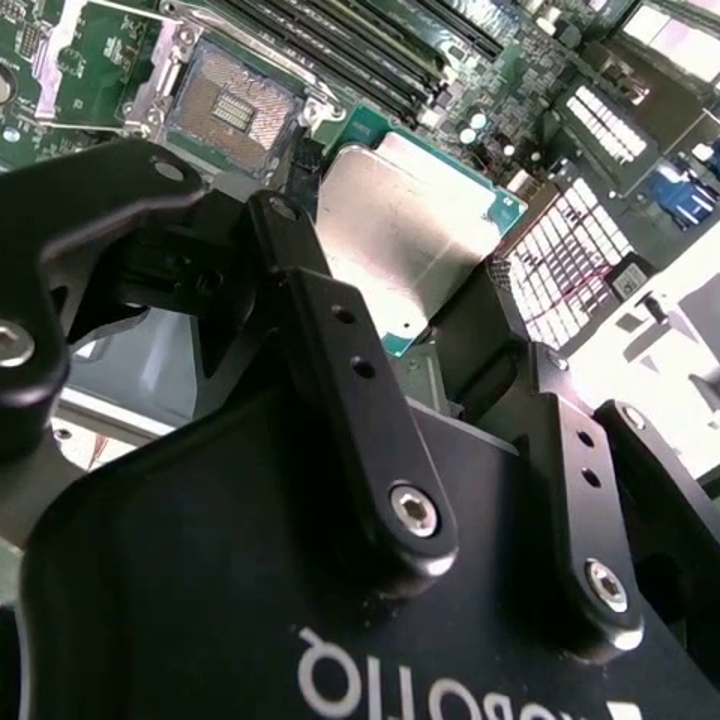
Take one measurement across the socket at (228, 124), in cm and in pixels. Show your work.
True size ~ 5.4 cm
Edge pixels: (211, 159), (256, 69)
Size in pixels = sqrt((256 - 211)**2 + (159 - 69)**2) = 101 px
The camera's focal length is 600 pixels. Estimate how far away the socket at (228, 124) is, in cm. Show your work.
Distance = focal length * true size / size in pixels = 600 * 5.4 / 101 = 32.1 cm
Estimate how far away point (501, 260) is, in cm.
16.4
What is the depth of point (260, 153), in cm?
32.7
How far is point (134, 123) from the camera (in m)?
0.306
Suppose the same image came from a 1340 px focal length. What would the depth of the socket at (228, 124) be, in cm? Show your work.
Distance = focal length * true size / size in pixels = 1340 * 5.4 / 101 = 71.6 cm
